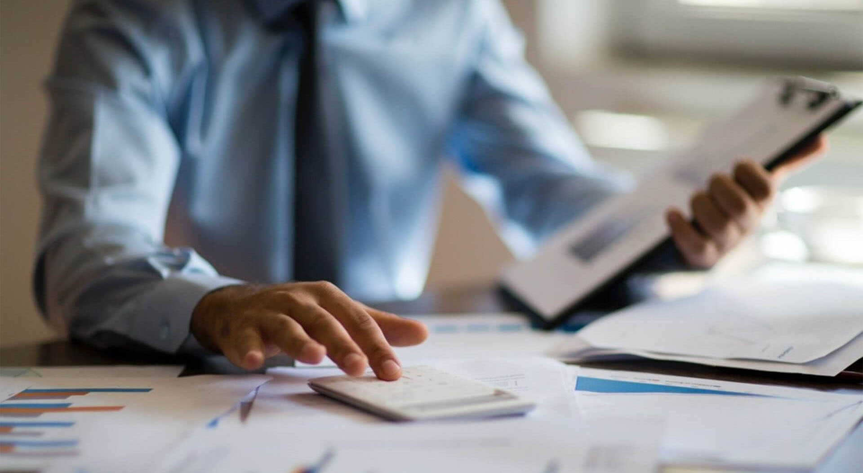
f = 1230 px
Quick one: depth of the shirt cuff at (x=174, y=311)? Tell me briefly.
83.3 centimeters, roughly.

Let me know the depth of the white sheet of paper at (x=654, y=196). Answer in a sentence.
It's roughly 104.3 centimeters from the lens.

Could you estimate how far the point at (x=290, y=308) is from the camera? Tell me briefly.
Approximately 75.5 centimeters.

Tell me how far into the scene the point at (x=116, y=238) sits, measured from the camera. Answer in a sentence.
I'd estimate 93.6 centimeters.

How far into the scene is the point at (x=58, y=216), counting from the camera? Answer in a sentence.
The camera is 97.0 centimeters from the point at (x=58, y=216).

